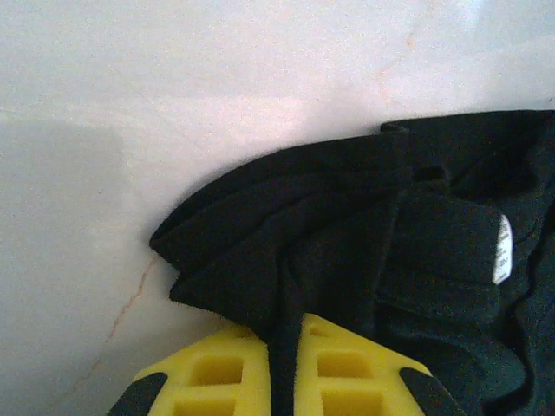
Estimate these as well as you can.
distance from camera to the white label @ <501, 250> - 11.6 cm
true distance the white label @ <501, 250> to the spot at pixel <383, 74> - 7.3 cm
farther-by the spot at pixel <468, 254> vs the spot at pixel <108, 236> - 3.7 cm
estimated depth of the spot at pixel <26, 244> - 6.5 cm
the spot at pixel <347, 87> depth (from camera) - 10.6 cm
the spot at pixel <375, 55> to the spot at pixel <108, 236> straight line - 9.7 cm
